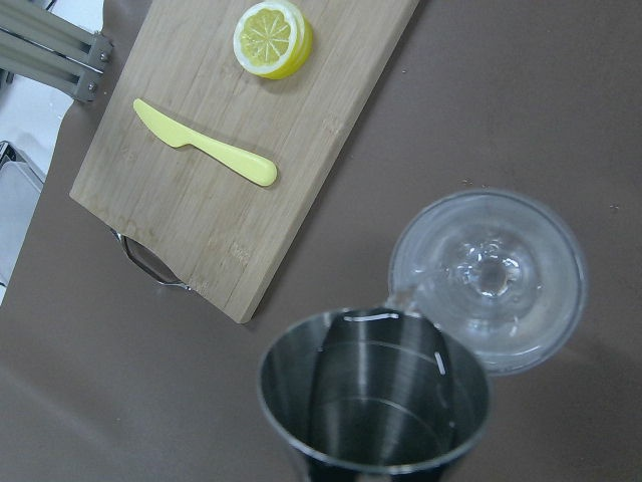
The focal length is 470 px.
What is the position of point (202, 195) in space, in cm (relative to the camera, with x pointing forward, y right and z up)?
(41.9, -10.7, 4.3)

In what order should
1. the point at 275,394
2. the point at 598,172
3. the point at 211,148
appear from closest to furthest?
the point at 275,394 → the point at 598,172 → the point at 211,148

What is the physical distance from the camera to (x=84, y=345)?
0.492m

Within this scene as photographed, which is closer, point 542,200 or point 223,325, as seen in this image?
point 542,200

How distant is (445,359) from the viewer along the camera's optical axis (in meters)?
0.172

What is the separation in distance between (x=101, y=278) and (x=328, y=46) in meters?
0.323

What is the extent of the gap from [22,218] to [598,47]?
683mm

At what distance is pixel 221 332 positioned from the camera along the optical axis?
428 mm

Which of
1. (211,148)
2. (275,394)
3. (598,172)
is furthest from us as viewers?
(211,148)

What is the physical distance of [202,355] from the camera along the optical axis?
0.435 meters

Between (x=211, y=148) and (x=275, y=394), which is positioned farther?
(x=211, y=148)

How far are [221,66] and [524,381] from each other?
13.96 inches

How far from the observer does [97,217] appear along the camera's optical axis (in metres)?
0.488

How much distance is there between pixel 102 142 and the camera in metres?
0.466

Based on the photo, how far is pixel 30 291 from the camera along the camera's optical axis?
52.5cm

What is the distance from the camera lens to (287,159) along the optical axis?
387mm

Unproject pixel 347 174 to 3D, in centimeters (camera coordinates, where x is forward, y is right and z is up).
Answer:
(38.5, 2.1, 5.7)

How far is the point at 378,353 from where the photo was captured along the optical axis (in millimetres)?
184

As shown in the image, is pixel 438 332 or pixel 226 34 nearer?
pixel 438 332

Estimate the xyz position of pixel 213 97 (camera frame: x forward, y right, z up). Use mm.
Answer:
(416, -97, 130)

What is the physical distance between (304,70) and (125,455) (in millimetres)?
408

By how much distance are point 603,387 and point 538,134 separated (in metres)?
0.178

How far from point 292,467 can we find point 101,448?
22.0 centimetres
